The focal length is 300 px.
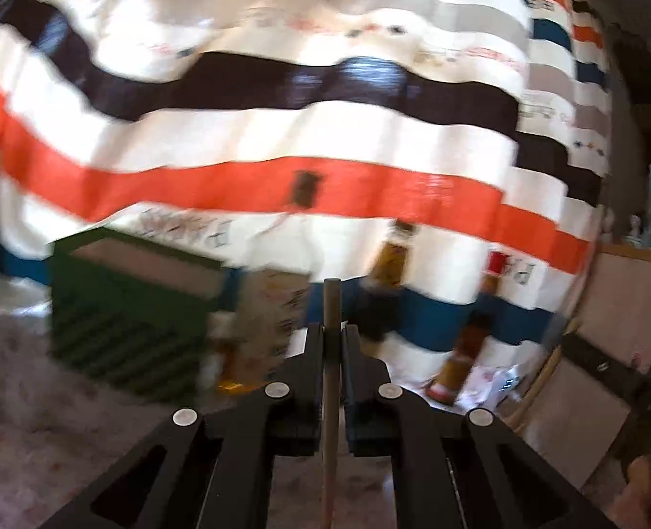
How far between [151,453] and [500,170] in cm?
37.9

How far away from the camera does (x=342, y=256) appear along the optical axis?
34.4 cm

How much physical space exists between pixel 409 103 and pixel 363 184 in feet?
0.394

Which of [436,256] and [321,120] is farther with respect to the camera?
[436,256]

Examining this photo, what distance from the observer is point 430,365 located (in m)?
0.332

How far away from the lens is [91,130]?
0.251m

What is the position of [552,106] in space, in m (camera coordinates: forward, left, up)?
(0.325, -0.368, 0.253)

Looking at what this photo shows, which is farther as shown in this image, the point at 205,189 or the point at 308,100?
the point at 205,189

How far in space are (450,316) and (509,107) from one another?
0.271m

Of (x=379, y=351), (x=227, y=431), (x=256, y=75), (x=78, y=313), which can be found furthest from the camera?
(x=379, y=351)

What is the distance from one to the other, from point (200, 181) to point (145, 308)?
0.542ft

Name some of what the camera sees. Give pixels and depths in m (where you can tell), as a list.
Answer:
- upright wooden stick [331,368]
- green basket [136,314]: 0.215 m

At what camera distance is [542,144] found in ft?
1.141

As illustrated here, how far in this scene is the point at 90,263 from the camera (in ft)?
0.642

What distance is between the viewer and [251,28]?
218 millimetres

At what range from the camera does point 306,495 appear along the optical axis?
326 mm

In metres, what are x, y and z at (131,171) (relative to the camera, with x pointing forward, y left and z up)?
(0.253, 0.204, 0.096)

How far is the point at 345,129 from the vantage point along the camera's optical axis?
0.298 meters
